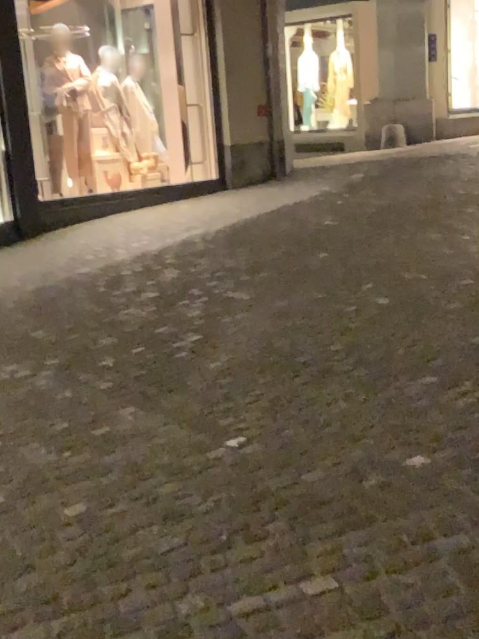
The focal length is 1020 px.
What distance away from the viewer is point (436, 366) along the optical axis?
14.6 ft

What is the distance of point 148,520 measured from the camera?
347 centimetres

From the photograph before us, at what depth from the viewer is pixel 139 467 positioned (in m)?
3.98

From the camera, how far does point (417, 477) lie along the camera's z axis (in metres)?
3.43

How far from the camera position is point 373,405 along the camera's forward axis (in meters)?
4.16

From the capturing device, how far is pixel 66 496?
150 inches

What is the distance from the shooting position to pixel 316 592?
2.80 m

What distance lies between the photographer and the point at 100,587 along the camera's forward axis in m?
3.04
